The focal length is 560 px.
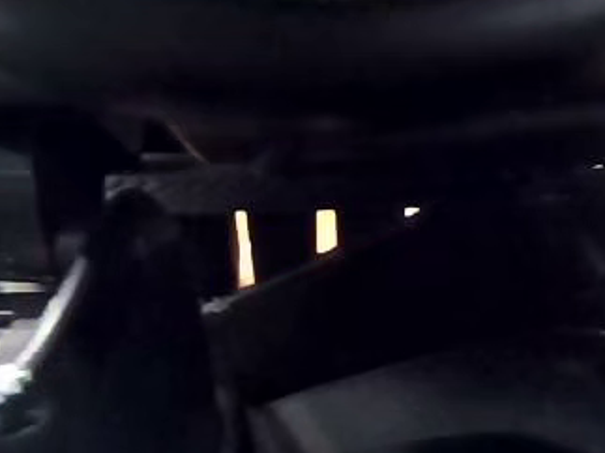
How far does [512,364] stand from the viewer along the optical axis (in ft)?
0.33

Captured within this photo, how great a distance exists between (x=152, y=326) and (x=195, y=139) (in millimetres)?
23

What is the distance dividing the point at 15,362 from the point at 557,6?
0.182 feet

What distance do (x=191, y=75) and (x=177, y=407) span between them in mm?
41

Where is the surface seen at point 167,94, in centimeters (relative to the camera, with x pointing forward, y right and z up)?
(5.5, -1.3, 1.2)

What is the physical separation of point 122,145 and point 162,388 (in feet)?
0.10

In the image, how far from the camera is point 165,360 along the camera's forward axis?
0.07 m

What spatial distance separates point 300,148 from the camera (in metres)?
0.07

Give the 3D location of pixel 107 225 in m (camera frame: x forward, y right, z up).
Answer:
(0.062, -0.021, 0.000)

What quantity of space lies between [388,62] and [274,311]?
62 mm

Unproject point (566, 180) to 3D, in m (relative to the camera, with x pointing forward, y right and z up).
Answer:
(0.092, 0.041, 0.007)

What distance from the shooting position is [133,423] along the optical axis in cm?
6.3

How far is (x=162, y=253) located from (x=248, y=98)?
0.02 m

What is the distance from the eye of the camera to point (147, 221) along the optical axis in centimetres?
6.7

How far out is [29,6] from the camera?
48 millimetres

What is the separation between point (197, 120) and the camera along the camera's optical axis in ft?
0.19

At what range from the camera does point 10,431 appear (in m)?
0.05

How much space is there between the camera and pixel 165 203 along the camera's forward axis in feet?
0.26
